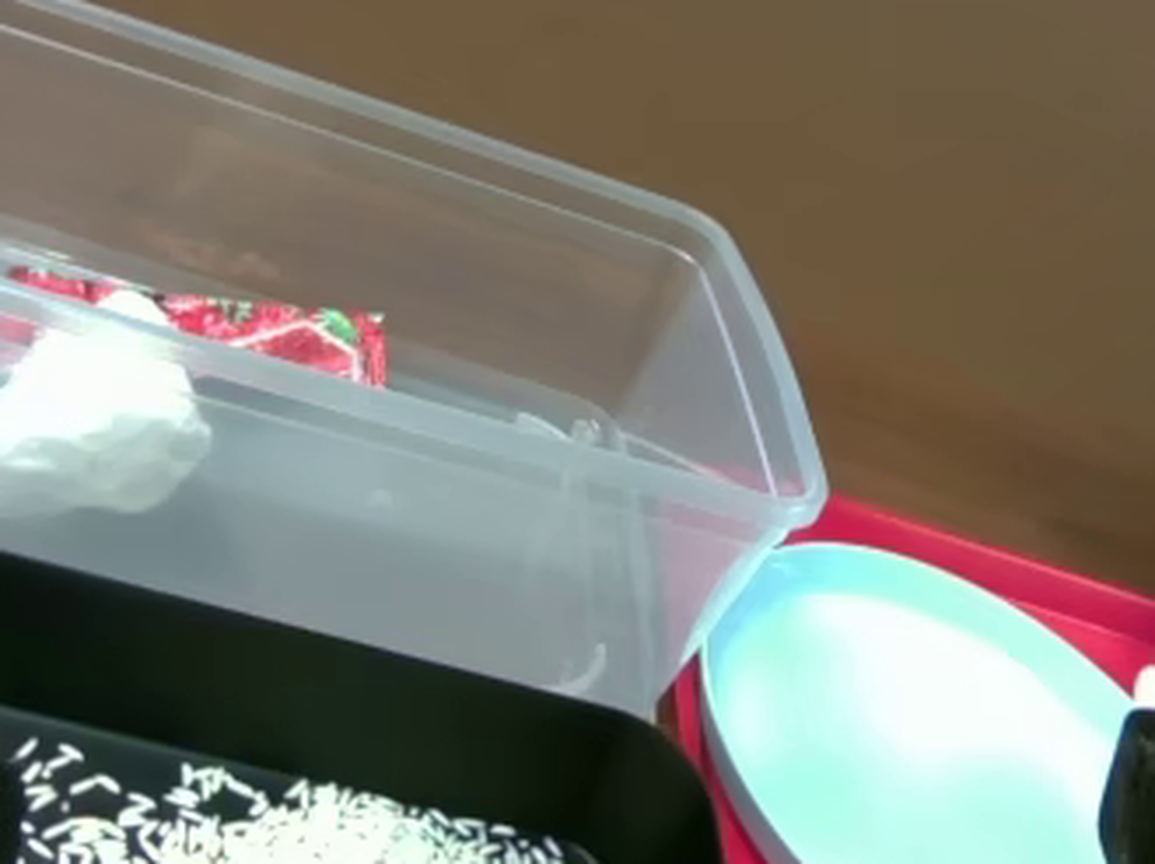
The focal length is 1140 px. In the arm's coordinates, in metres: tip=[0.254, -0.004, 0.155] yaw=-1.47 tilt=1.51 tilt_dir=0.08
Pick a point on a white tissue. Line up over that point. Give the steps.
White tissue: pixel (89, 435)
Spot straight below the gripper: below the image
Error right in the image ≈ -0.077 m
Error up in the image ≈ 0.149 m
Image right, in the arm's axes = (cos(yaw), sin(yaw)) = (cos(-1.47), sin(-1.47)) = (0.101, -0.995)
Image up, in the arm's axes = (-sin(yaw), cos(yaw)) = (0.995, 0.101)
Move = error right * image right + error up * image up = -0.077 * (0.101, -0.995) + 0.149 * (0.995, 0.101) = (0.140, 0.092) m
Goal = tip + move = (0.254, -0.004) + (0.140, 0.092) = (0.394, 0.088) m
Distance to move = sqrt(0.140^2 + 0.092^2) = 0.168 m
Lined up before the move (within 0.02 m)? 0.168 >= 0.02, so no
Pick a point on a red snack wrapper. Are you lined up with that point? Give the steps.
Red snack wrapper: pixel (330, 341)
Spot straight below the gripper: below the image
Error right in the image ≈ -0.037 m
Error up in the image ≈ 0.306 m
Image right, in the arm's axes = (cos(yaw), sin(yaw)) = (cos(-1.47), sin(-1.47)) = (0.101, -0.995)
Image up, in the arm's axes = (-sin(yaw), cos(yaw)) = (0.995, 0.101)
Move = error right * image right + error up * image up = -0.037 * (0.101, -0.995) + 0.306 * (0.995, 0.101) = (0.301, 0.068) m
Goal = tip + move = (0.254, -0.004) + (0.301, 0.068) = (0.555, 0.064) m
Distance to move = sqrt(0.301^2 + 0.068^2) = 0.309 m
Lined up (within 0.02 m)? 0.309 >= 0.02, so no
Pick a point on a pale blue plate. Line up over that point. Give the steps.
Pale blue plate: pixel (915, 718)
Spot straight below the gripper: below the image
Error right in the image ≈ 0.188 m
Error up in the image ≈ 0.207 m
Image right, in the arm's axes = (cos(yaw), sin(yaw)) = (cos(-1.47), sin(-1.47)) = (0.101, -0.995)
Image up, in the arm's axes = (-sin(yaw), cos(yaw)) = (0.995, 0.101)
Move = error right * image right + error up * image up = 0.188 * (0.101, -0.995) + 0.207 * (0.995, 0.101) = (0.225, -0.166) m
Goal = tip + move = (0.254, -0.004) + (0.225, -0.166) = (0.479, -0.170) m
Distance to move = sqrt(0.225^2 + (-0.166)^2) = 0.280 m
Lined up before the move (within 0.02 m)? 0.280 >= 0.02, so no
